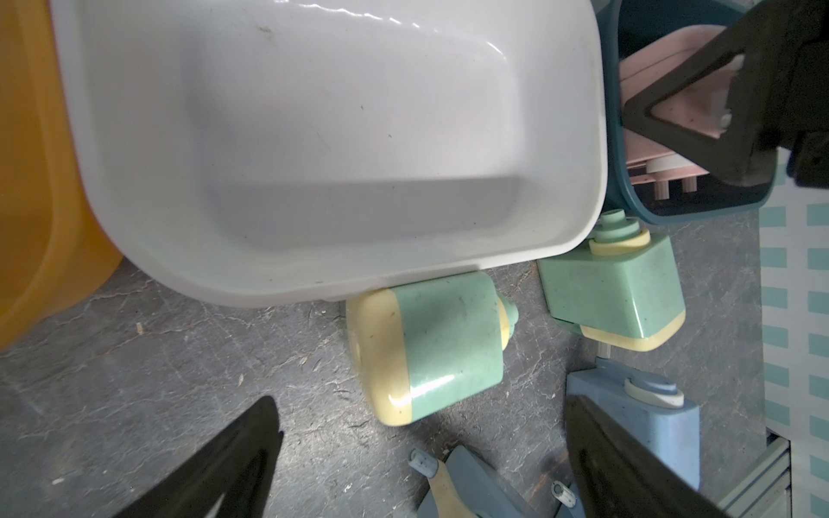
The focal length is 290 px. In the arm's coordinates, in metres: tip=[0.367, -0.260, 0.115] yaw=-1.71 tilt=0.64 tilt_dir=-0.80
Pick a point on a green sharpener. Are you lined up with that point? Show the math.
Green sharpener: pixel (430, 346)
Spot straight below the gripper: (395, 388)
Gap right in the picture ≈ 0.015 m
Gap up in the picture ≈ 0.015 m
Picture right, in the arm's axes = (cos(yaw), sin(yaw)) = (cos(-1.71), sin(-1.71)) = (-0.139, -0.990)
Picture up, in the arm's axes = (-sin(yaw), cos(yaw)) = (0.990, -0.139)
Move = gap right × picture right + gap up × picture up = 0.015 × (-0.139, -0.990) + 0.015 × (0.990, -0.139) = (0.013, -0.017) m
Target = tip + move = (0.367, -0.260) + (0.013, -0.017) = (0.380, -0.277) m
Length of the move = √(0.013² + (-0.017)²) = 0.021 m
Lined up (within 0.02 m)? 0.021 ≥ 0.02, so no
